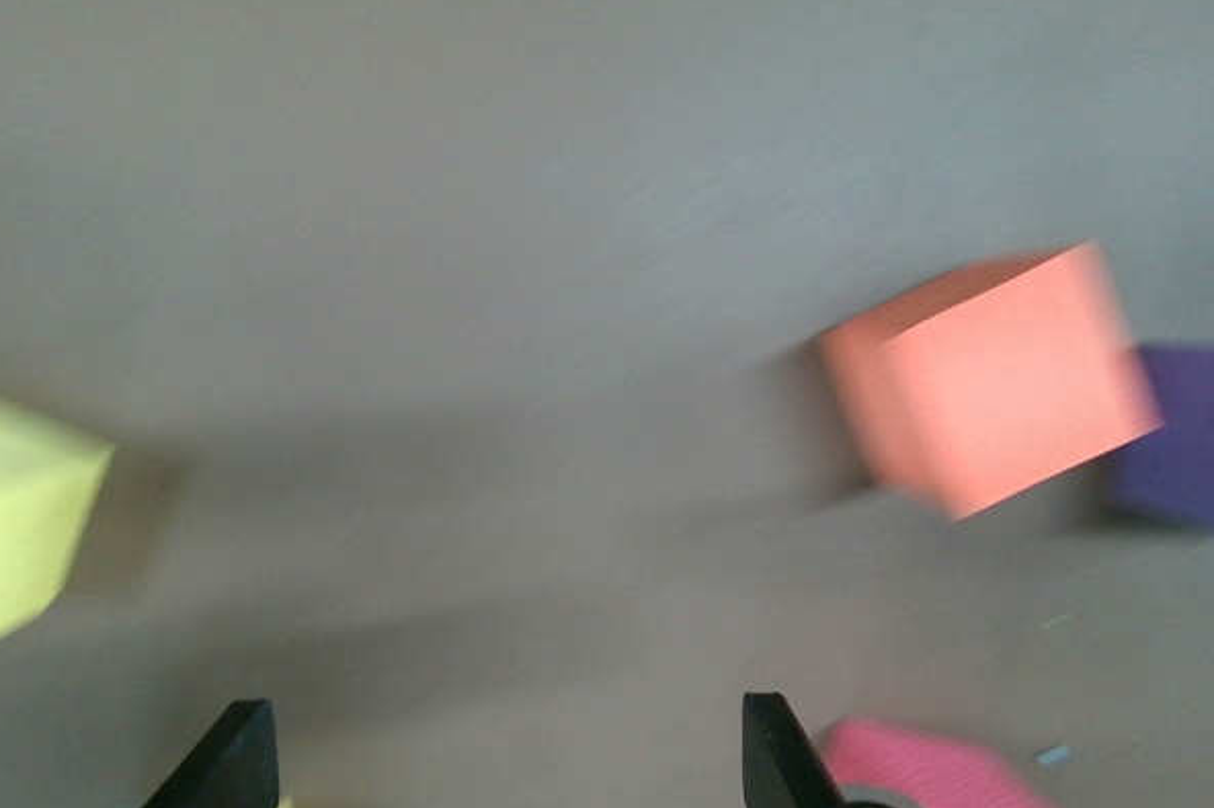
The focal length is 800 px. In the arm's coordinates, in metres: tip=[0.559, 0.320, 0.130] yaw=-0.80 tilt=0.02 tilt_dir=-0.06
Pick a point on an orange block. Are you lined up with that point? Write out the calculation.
Orange block: at (987, 411)
Where the gripper would land: (524, 547)
Error right in the picture: about 0.143 m
Error up in the picture: about 0.054 m
Picture right, in the arm's axes = (cos(yaw), sin(yaw)) = (cos(-0.80), sin(-0.80)) = (0.697, -0.717)
Picture up, in the arm's axes = (-sin(yaw), cos(yaw)) = (0.717, 0.697)
Move = error right * picture right + error up * picture up = 0.143 * (0.697, -0.717) + 0.054 * (0.717, 0.697) = (0.138, -0.065) m
New position = tip + move = (0.559, 0.320) + (0.138, -0.065) = (0.697, 0.255) m
Length of the move = sqrt(0.138^2 + (-0.065)^2) = 0.153 m
Lined up (within 0.02 m)? 0.153 >= 0.02, so no
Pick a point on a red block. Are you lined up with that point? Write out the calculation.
Red block: at (938, 780)
Where the gripper would land: (524, 547)
Error right in the picture: about 0.147 m
Error up in the picture: about -0.081 m
Picture right, in the arm's axes = (cos(yaw), sin(yaw)) = (cos(-0.80), sin(-0.80)) = (0.697, -0.717)
Picture up, in the arm's axes = (-sin(yaw), cos(yaw)) = (0.717, 0.697)
Move = error right * picture right + error up * picture up = 0.147 * (0.697, -0.717) + (-0.081) * (0.717, 0.697) = (0.044, -0.162) m
New position = tip + move = (0.559, 0.320) + (0.044, -0.162) = (0.603, 0.158) m
Length of the move = sqrt(0.044^2 + (-0.162)^2) = 0.168 m
Lined up (within 0.02 m)? 0.168 >= 0.02, so no
